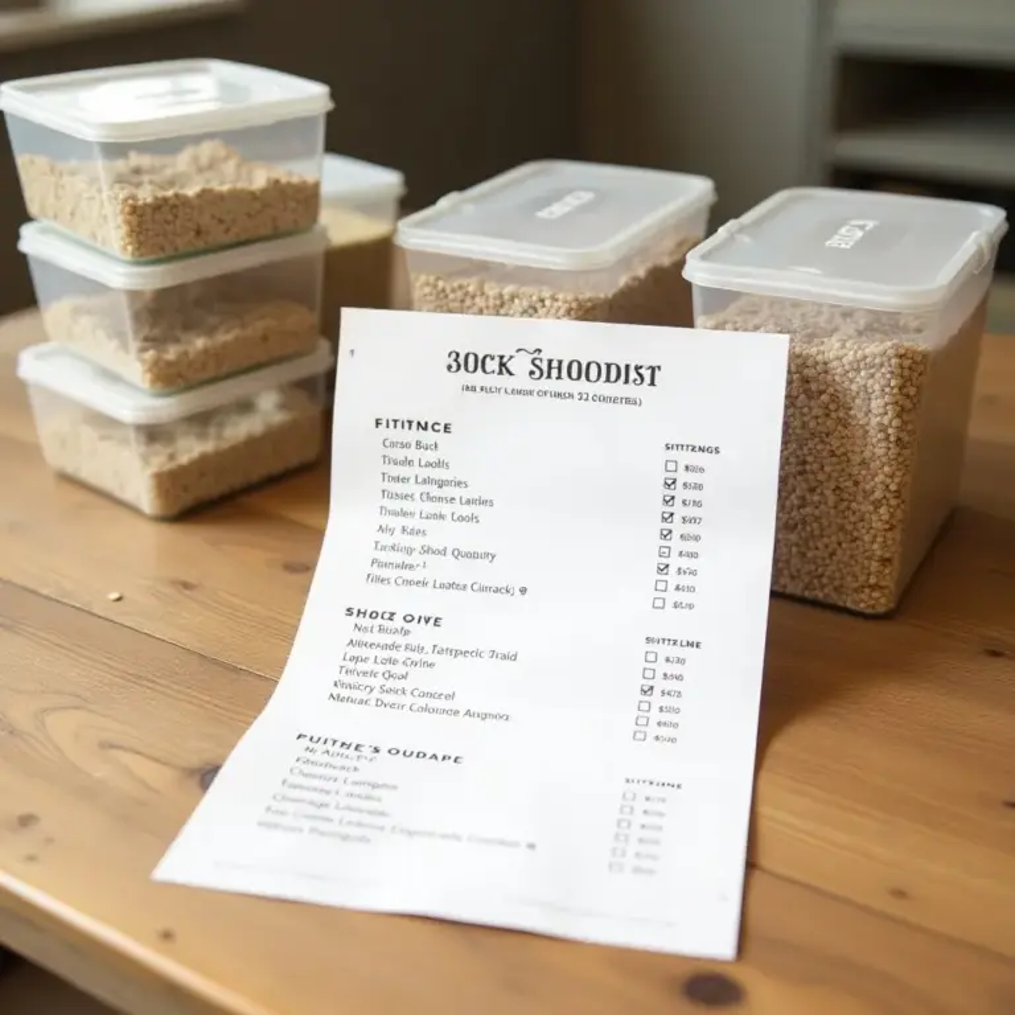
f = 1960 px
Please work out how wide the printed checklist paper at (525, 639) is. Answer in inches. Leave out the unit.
8.2
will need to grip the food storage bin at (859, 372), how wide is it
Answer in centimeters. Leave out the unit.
13.2
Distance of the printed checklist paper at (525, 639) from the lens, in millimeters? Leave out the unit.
889
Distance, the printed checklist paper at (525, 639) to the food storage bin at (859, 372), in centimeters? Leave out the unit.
19.4
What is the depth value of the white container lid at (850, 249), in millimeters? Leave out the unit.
936
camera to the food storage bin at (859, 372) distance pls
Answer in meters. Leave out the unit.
0.889
